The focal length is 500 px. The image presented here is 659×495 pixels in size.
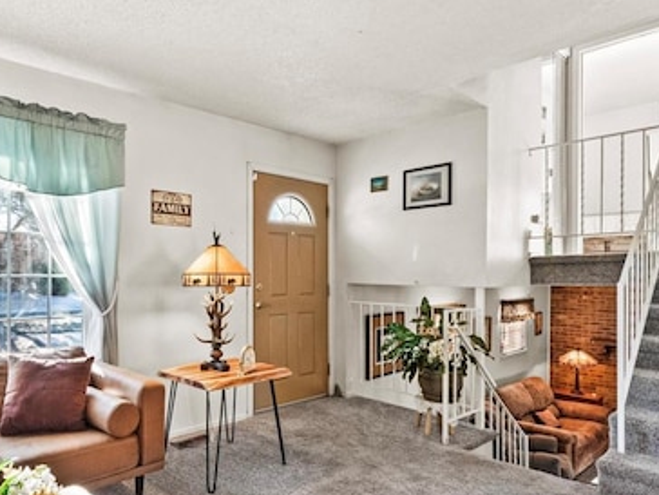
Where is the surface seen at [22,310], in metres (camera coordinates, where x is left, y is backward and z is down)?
(1.97, -3.06, 0.41)

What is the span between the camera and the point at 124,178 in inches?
136

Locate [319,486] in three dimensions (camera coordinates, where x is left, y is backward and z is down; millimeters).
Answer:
(66, -2832, 1376)

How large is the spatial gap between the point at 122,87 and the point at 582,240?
16.2 ft

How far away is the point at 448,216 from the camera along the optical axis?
4411 millimetres

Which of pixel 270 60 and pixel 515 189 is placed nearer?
pixel 270 60

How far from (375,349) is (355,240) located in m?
1.10

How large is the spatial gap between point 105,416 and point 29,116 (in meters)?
1.89

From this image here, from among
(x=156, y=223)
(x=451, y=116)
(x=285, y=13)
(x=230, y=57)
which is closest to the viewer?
(x=285, y=13)

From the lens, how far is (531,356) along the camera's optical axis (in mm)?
5634

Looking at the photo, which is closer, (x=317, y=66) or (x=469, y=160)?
(x=317, y=66)

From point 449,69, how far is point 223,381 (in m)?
2.46

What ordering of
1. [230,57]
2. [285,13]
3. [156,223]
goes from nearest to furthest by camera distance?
[285,13] → [230,57] → [156,223]

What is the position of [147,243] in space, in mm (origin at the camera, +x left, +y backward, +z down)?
(1352, -3616, -21)

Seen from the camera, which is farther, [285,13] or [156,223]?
[156,223]

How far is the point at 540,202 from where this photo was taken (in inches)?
198

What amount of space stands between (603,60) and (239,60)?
15.2 ft

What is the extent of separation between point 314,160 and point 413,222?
1.16m

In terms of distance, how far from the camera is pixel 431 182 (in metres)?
4.53

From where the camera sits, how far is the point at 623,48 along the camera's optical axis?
5.69 meters

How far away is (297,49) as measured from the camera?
120 inches

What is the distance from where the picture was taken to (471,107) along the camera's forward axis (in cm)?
425

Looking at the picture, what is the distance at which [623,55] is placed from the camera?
582cm
